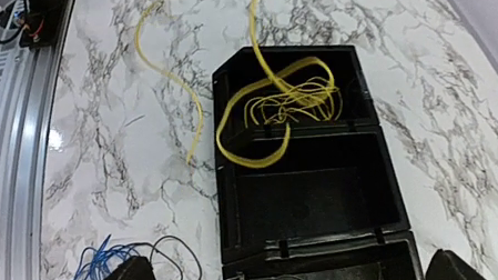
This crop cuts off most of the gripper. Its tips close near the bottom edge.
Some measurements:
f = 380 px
For alignment with the black tray seen at (344, 270), the direction of travel is right.
The fingertips would come level with the black tray seen at (344, 270) after a forward move of 0.186m.
